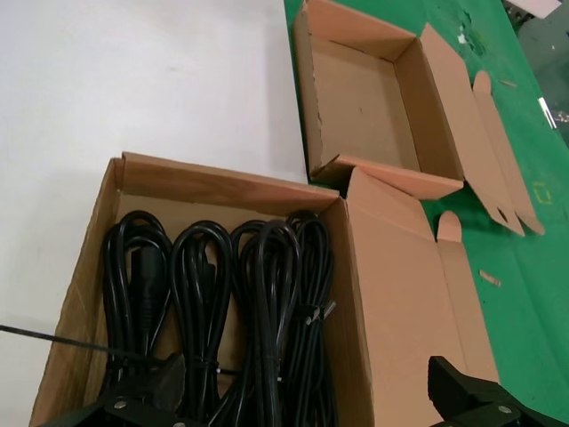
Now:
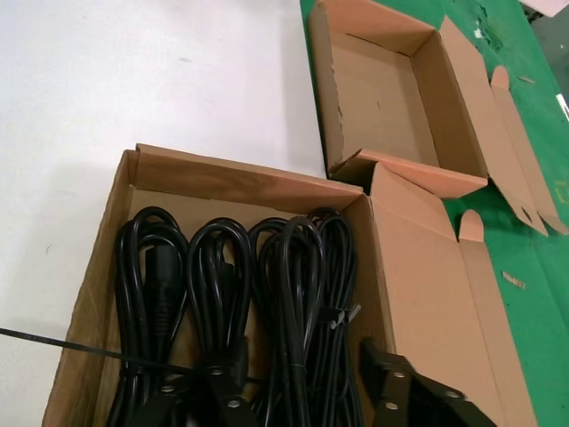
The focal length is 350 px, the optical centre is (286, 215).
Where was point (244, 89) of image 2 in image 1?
[228, 96]
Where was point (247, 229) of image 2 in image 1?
[229, 231]
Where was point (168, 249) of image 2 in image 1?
[153, 250]
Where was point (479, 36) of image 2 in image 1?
[463, 41]
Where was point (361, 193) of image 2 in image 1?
[337, 197]
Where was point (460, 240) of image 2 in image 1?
[438, 240]
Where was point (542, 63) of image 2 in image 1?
[525, 67]
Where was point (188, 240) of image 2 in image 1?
[172, 242]
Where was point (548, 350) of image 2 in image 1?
[522, 345]
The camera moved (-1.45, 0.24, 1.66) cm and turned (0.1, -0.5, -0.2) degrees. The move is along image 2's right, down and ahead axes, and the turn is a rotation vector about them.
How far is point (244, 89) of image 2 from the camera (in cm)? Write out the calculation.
In image 1: (228, 96)
Lens distortion: small
Corrected for the turn = (228, 96) rotated by (-0.1, 0.5, 0.2) degrees = (232, 97)
Parallax in x = 232 - 244 = -12 px
Pixels from centre = 232 - 286 = -54 px
Depth = (focal length * move right - pixels from centre * move ahead) / parallax = (350 * (-1.45) - (-54) * 1.66) / (-12) = (-507.5 - (-89.64)) / (-12) = -417.86 / (-12) = 34.8 cm
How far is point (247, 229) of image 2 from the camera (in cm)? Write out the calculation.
In image 1: (229, 231)
Lens distortion: small
Corrected for the turn = (229, 231) rotated by (-0.1, 0.5, 0.2) degrees = (232, 231)
Parallax in x = 232 - 247 = -15 px
Pixels from centre = 232 - 286 = -54 px
Depth = (focal length * move right - pixels from centre * move ahead) / parallax = (350 * (-1.45) - (-54) * 1.66) / (-15) = (-507.5 - (-89.64)) / (-15) = -417.86 / (-15) = 27.9 cm
